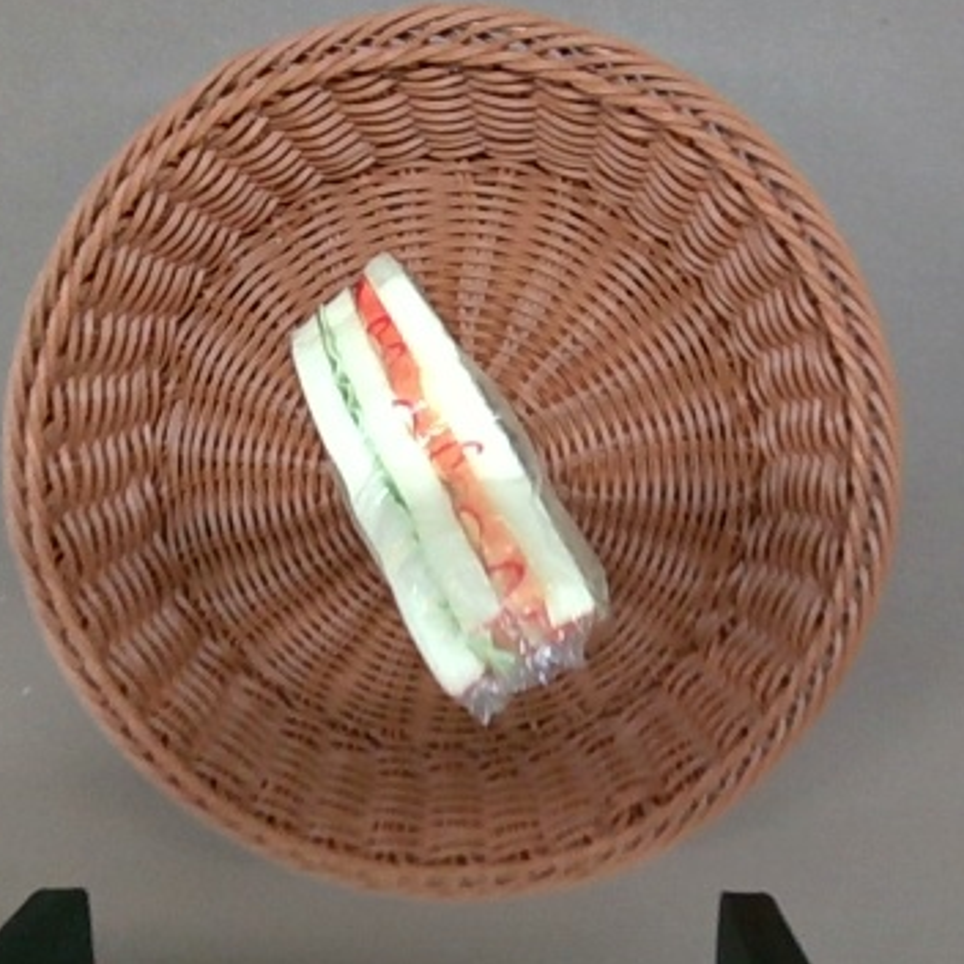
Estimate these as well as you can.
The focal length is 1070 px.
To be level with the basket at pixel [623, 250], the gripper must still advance 22.6 centimeters.
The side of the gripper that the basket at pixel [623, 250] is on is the right.
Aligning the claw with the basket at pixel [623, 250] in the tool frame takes 5.9 centimeters right and 12.6 centimeters up.
